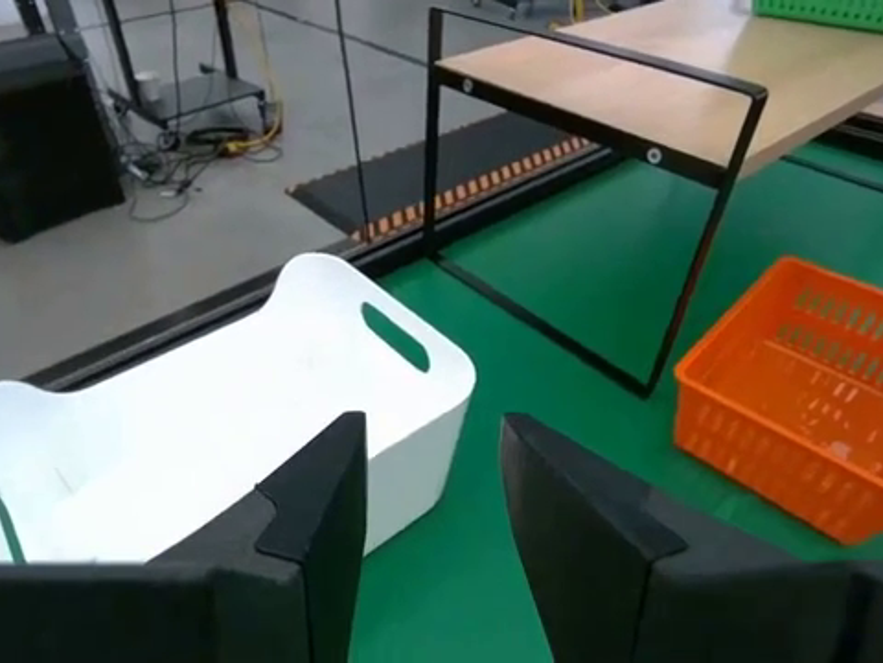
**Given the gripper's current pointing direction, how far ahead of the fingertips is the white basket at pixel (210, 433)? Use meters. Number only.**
0.200

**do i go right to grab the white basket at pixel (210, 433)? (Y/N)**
N

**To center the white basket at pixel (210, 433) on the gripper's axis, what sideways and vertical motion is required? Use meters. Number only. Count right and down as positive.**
-0.106, 0.110

